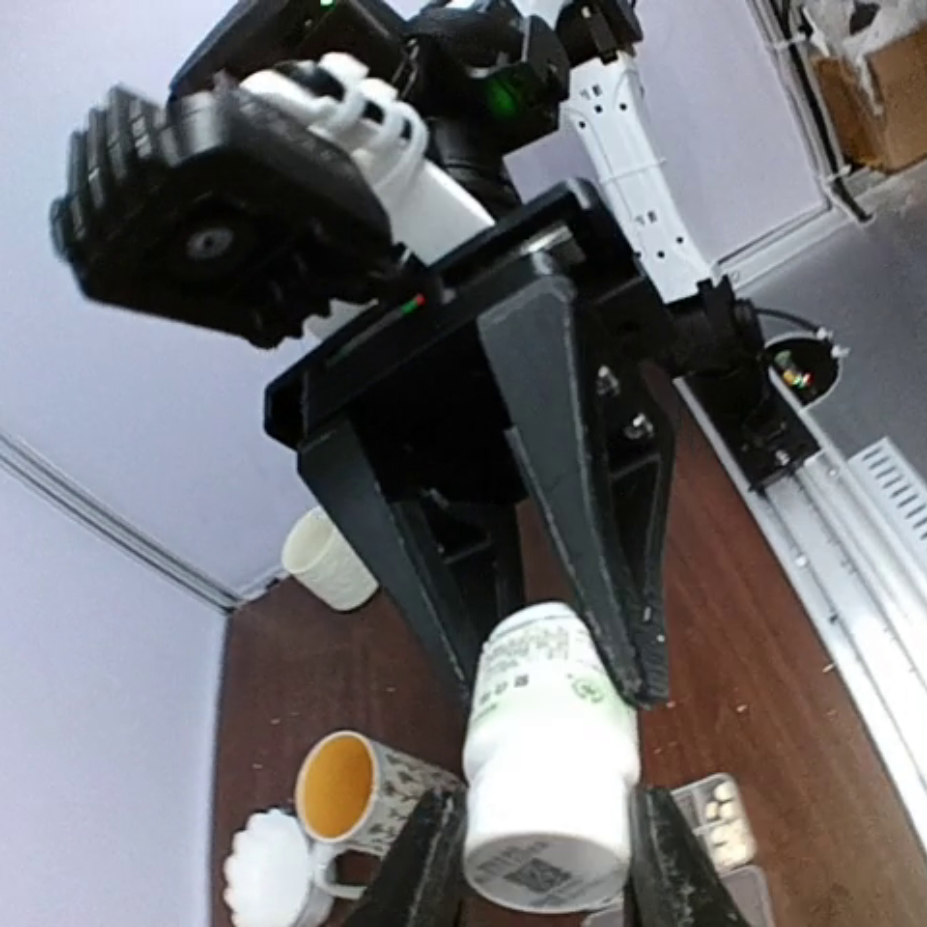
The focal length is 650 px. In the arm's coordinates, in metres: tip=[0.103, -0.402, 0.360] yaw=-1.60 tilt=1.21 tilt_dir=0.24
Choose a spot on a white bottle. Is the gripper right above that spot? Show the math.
White bottle: pixel (553, 763)
Spot straight below the gripper: (546, 819)
Error right in the image ≈ 0.008 m
Error up in the image ≈ 0.006 m
Image right, in the arm's axes = (cos(yaw), sin(yaw)) = (cos(-1.60), sin(-1.60)) = (-0.029, -1.000)
Image up, in the arm's axes = (-sin(yaw), cos(yaw)) = (1.000, -0.029)
Move = error right × image right + error up × image up = 0.008 × (-0.029, -1.000) + 0.006 × (1.000, -0.029) = (0.006, -0.008) m
Goal = tip + move = (0.103, -0.402) + (0.006, -0.008) = (0.109, -0.410) m
Length of the move = √(0.006² + (-0.008)²) = 0.010 m
Lined up (within 0.02 m)? 0.010 < 0.02, so yes
